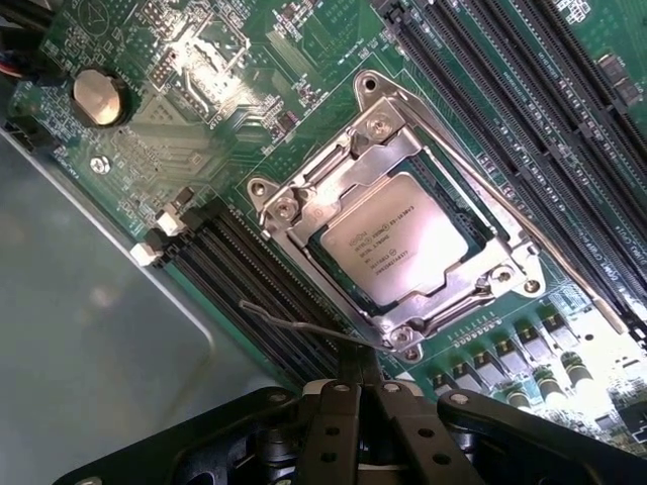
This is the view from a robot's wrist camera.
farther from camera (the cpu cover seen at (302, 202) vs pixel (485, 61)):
cpu cover seen at (302, 202)
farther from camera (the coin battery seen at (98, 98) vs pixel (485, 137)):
coin battery seen at (98, 98)
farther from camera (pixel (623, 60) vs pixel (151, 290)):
pixel (151, 290)
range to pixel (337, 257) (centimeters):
15.1
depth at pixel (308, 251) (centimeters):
15.5
